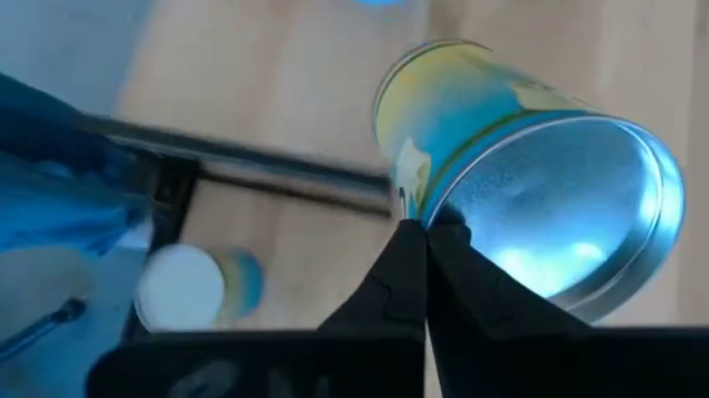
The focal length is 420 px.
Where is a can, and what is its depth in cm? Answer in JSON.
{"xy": [555, 176], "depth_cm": 10.9}
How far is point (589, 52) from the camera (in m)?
0.434
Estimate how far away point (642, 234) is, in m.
0.112
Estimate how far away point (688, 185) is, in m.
0.400
